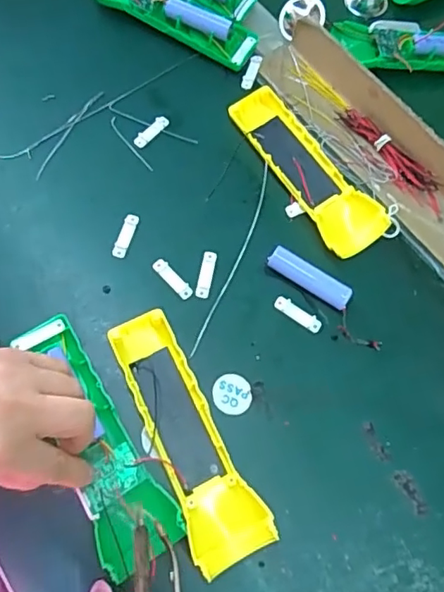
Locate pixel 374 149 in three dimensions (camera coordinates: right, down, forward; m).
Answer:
(0.133, -0.129, 0.480)

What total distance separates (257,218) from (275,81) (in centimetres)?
14.8

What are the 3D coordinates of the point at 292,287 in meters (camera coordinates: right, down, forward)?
(0.054, -0.008, 0.438)

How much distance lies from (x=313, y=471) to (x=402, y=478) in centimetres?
6.0

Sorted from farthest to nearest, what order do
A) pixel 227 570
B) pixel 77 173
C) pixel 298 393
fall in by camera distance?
pixel 77 173, pixel 298 393, pixel 227 570

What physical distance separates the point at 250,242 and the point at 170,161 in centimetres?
10.1

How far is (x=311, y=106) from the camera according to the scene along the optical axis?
19.30 inches

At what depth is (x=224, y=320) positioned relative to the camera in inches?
16.92

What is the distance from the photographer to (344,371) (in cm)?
42.7

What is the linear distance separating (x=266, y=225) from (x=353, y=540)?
227mm

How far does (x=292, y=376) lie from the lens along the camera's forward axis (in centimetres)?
42.3

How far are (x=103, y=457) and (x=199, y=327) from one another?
0.114 m

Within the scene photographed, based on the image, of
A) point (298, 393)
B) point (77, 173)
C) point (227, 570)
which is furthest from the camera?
point (77, 173)

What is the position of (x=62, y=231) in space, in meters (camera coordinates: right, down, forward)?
(-0.130, -0.053, 0.442)

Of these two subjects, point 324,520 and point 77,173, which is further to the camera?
point 77,173

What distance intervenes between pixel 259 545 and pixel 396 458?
0.111 metres

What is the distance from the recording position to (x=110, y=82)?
1.591 feet

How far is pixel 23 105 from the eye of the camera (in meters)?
0.474

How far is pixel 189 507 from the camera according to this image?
1.219 feet

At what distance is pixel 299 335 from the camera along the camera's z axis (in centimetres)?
43.3

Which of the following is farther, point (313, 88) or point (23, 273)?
point (313, 88)

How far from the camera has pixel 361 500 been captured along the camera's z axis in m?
0.403
